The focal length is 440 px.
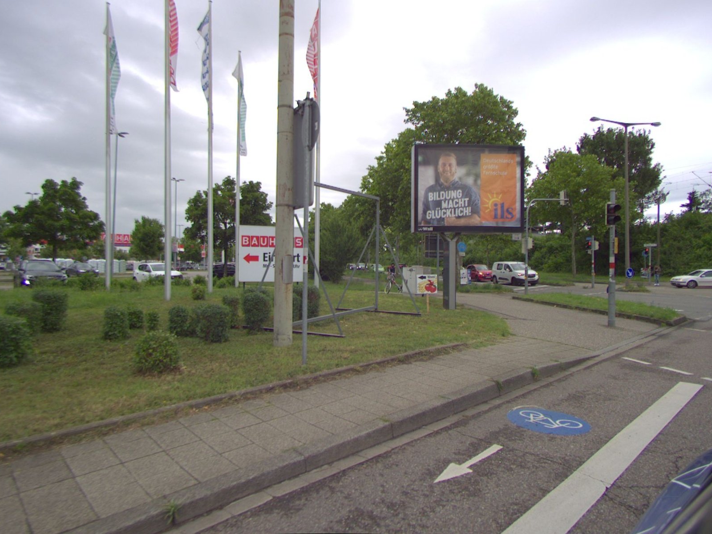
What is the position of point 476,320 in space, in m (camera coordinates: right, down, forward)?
(2.94, 1.25, 11.03)

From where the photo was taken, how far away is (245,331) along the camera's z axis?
8583mm

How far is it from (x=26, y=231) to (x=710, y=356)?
38.8 metres

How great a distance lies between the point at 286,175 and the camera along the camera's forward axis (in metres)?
6.98

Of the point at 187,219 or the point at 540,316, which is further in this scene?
the point at 187,219

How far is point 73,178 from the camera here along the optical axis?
33753 millimetres

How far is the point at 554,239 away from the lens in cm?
7511

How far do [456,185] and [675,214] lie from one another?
5475 cm

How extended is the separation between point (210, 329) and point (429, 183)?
9.48m

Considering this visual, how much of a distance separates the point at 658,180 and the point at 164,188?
5832cm

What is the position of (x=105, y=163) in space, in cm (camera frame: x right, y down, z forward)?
(-1042, -413, 1779)

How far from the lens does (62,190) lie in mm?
32660

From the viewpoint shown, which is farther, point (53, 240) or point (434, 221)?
point (53, 240)

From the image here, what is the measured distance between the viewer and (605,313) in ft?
48.1

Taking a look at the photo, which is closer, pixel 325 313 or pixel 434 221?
pixel 325 313

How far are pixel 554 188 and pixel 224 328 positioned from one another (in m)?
42.2

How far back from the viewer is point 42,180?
108 ft

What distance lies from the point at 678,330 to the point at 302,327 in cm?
916

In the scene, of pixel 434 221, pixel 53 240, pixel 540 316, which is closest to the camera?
pixel 540 316

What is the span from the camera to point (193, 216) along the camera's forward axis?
94.0ft

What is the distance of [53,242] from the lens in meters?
33.9

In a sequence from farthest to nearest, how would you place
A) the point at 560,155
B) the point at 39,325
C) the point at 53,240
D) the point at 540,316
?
1. the point at 560,155
2. the point at 53,240
3. the point at 540,316
4. the point at 39,325

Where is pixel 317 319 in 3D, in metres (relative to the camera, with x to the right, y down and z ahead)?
(-0.85, 1.10, 9.62)
